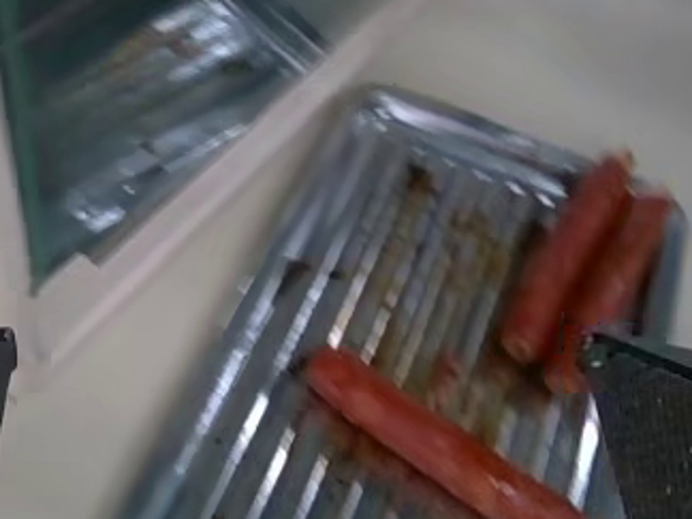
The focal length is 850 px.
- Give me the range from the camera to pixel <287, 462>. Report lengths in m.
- I'd estimate 0.249 m.
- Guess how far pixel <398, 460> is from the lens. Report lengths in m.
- It's 0.257 m away.
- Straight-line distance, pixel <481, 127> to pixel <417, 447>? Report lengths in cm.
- It comes to 14.8 cm.
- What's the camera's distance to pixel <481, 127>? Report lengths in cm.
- Looks like 34.7 cm.
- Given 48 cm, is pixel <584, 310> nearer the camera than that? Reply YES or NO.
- YES
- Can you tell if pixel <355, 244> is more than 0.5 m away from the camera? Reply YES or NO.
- NO
